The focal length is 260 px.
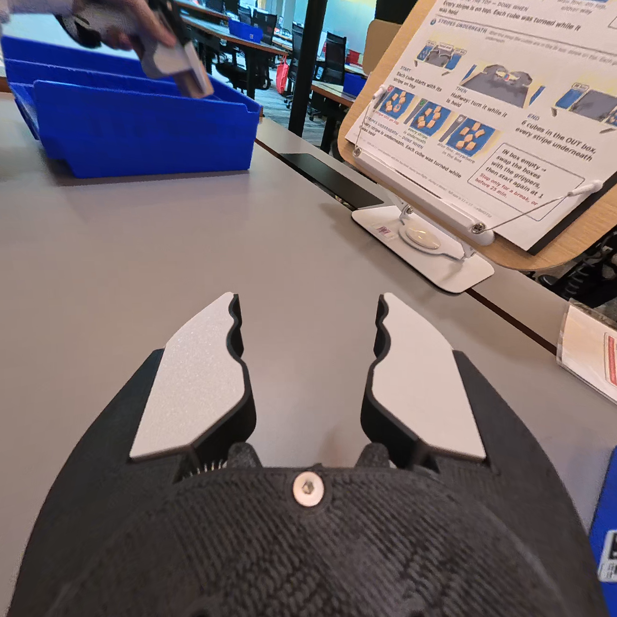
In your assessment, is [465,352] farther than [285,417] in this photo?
Yes

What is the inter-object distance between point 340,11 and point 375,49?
5.11 metres

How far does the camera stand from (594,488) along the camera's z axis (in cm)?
21.2

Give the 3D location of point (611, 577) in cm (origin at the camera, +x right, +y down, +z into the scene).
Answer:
(17.5, 15.5, 14.9)

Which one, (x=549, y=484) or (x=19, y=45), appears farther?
(x=19, y=45)

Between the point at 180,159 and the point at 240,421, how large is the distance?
455 mm

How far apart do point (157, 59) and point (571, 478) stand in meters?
0.65

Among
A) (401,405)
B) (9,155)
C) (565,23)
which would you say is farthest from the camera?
(9,155)

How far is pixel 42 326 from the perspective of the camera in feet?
0.65

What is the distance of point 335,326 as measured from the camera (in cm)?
26.9

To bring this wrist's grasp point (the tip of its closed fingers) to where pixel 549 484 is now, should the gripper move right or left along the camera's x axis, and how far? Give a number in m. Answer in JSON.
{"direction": "right", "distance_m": 0.050}

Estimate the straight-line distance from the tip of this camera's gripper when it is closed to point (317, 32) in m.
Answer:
0.92

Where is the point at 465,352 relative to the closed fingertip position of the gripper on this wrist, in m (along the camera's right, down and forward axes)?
(0.175, 0.056, 0.144)

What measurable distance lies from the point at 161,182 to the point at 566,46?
1.597 feet

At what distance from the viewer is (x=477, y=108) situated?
0.938 feet

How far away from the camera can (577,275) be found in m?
1.43

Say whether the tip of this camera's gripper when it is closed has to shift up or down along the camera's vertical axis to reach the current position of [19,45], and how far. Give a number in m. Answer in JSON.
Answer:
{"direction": "up", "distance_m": 0.358}

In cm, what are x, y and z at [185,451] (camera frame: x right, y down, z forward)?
(-2.9, 3.3, 6.0)

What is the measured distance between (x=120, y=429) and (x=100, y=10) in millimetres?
499

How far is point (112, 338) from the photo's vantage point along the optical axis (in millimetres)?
204

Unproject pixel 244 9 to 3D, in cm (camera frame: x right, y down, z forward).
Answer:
(-84.5, -392.2, 339.5)

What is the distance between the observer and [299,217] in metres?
0.41

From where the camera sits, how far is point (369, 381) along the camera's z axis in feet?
0.26

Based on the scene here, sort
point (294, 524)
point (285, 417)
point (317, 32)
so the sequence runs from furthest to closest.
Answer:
point (317, 32) > point (285, 417) > point (294, 524)

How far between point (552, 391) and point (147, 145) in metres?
0.58

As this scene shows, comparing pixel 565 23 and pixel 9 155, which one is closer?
pixel 565 23

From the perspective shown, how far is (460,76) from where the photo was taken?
0.974 ft
